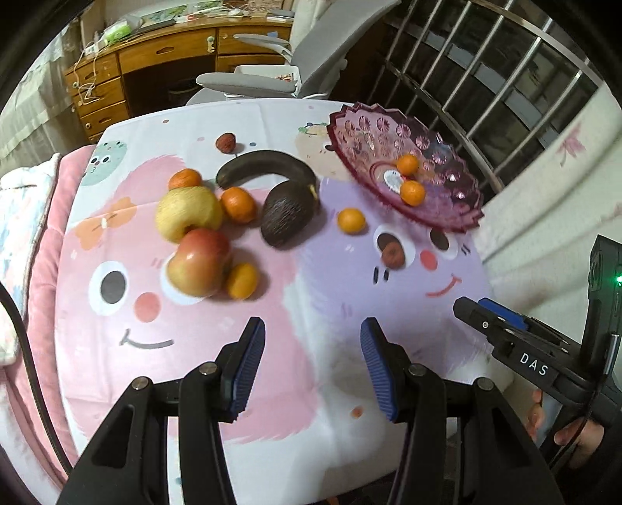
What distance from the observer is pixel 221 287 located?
0.224 meters

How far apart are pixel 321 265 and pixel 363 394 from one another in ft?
0.506

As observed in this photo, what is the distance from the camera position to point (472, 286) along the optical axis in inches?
12.38

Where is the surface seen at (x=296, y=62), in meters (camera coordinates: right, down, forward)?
(-0.049, -0.767, 0.672)

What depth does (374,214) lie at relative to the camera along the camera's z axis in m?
0.324

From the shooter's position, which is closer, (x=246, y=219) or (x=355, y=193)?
(x=246, y=219)

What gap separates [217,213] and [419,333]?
27.0 centimetres

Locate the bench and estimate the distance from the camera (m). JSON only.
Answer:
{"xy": [331, 310], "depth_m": 0.256}

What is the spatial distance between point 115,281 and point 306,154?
0.324 metres

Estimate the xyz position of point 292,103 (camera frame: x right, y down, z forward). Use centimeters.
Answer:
(-3.5, -32.6, 40.8)

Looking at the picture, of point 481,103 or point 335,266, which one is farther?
point 481,103

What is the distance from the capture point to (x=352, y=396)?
0.222 meters

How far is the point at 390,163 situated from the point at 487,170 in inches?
9.97

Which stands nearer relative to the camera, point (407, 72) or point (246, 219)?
point (246, 219)

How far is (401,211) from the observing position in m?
0.245

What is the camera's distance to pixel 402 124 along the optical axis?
368 millimetres

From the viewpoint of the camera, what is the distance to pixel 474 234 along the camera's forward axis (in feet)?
1.145

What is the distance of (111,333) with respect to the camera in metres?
0.189
